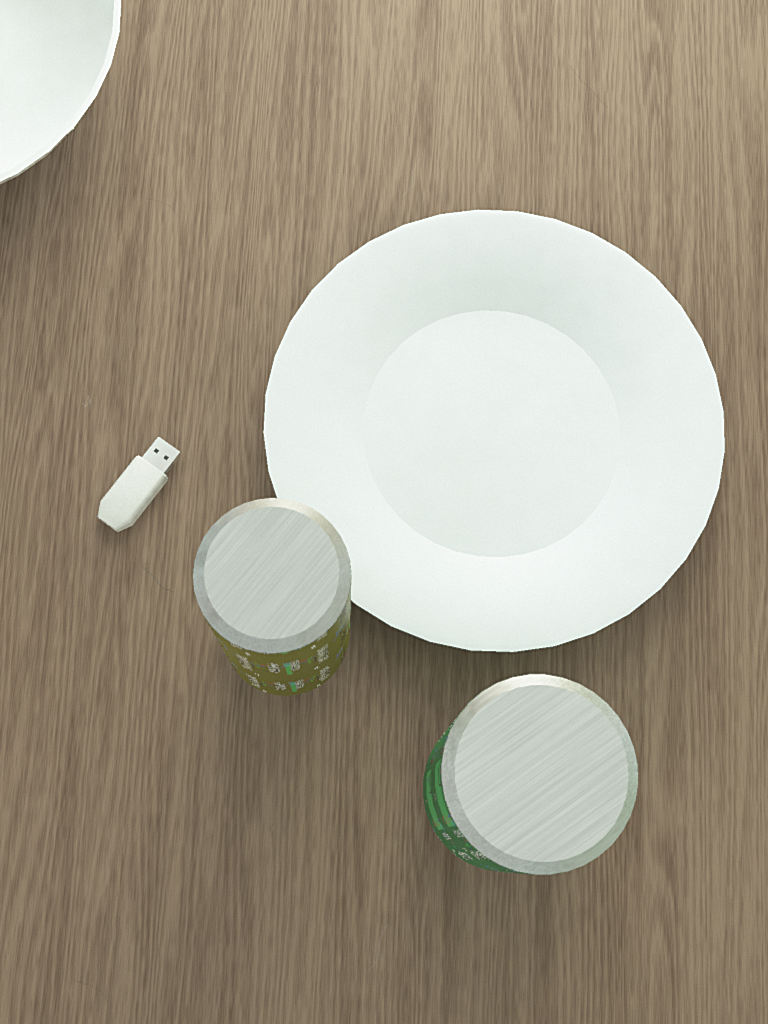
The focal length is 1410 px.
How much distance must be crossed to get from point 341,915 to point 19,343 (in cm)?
28.4

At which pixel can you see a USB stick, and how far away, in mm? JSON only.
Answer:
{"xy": [137, 486], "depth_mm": 605}

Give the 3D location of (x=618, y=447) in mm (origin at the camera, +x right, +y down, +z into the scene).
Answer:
(103, -28, 620)

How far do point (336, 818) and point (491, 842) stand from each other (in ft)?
0.44

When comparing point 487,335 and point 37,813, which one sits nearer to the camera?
point 37,813

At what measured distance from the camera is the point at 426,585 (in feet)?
1.95

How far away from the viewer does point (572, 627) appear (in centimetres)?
58.8

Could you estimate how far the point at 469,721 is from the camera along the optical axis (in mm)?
472

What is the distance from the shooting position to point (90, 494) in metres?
0.61

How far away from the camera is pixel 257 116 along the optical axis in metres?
0.66

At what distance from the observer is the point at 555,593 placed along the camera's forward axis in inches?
23.45

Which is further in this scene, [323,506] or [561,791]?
[323,506]

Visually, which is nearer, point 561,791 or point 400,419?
point 561,791

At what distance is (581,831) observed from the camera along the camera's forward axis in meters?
0.47

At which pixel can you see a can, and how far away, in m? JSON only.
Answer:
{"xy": [276, 594], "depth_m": 0.468}

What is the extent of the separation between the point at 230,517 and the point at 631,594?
19.7 centimetres

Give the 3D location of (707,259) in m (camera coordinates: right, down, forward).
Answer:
(0.148, -0.116, 0.647)

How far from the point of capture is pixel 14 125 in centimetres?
64.7

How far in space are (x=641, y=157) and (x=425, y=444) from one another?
174 millimetres
